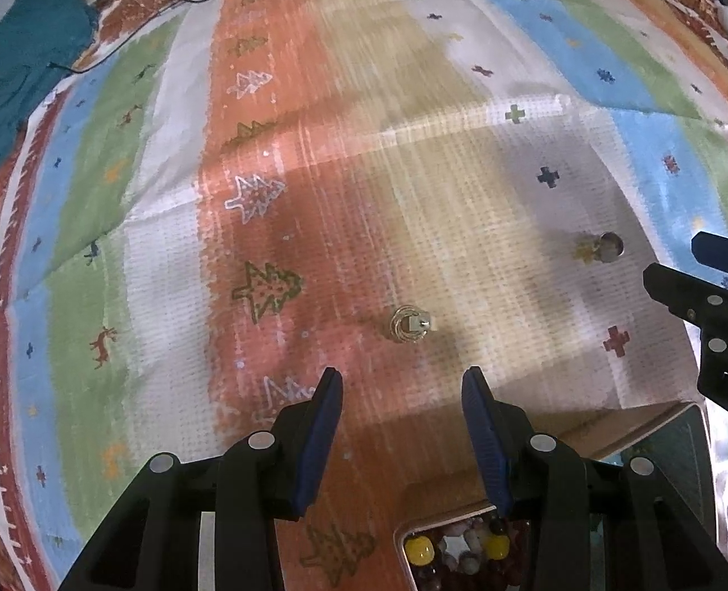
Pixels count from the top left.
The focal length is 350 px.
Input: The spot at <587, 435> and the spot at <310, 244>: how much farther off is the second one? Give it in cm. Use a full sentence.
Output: The front-to-back separation from the spot at <587, 435> back to the spot at <310, 244> is 6.9 cm.
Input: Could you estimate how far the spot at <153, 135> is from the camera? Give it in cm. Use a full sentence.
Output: The spot at <153, 135> is at a depth of 24.8 cm.
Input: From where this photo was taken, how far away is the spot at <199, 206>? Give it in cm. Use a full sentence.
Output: The camera sees the spot at <199, 206> at a depth of 21.5 cm.
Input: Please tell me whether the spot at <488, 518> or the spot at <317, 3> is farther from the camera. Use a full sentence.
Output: Of the two, the spot at <488, 518> and the spot at <317, 3>, the farther is the spot at <317, 3>.
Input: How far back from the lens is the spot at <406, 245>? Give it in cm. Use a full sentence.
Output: The picture puts the spot at <406, 245> at a depth of 19.6 cm.
